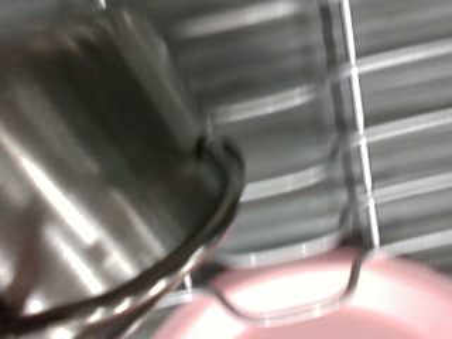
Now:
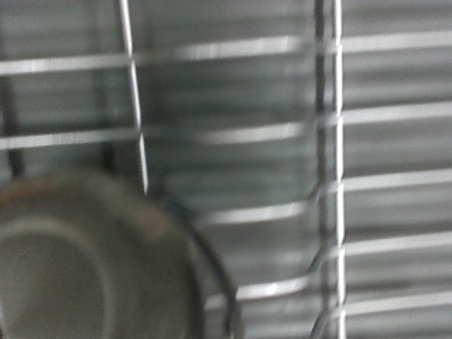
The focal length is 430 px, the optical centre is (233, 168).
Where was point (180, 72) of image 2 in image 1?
out of view
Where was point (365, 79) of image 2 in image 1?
out of view
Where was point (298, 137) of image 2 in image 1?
[302, 17]
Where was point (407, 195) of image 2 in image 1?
[431, 65]
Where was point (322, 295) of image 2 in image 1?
[347, 188]
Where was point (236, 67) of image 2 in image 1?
out of view
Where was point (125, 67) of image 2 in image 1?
out of view
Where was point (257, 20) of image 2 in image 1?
out of view
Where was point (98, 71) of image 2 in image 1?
out of view
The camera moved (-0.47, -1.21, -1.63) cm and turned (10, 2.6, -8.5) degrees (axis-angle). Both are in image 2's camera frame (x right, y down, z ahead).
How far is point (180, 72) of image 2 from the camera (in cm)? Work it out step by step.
In image 1: out of view, so can't triangulate
Depth: about 20.9 cm
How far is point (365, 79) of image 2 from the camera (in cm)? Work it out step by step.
In image 1: out of view, so can't triangulate
Depth: about 21.1 cm
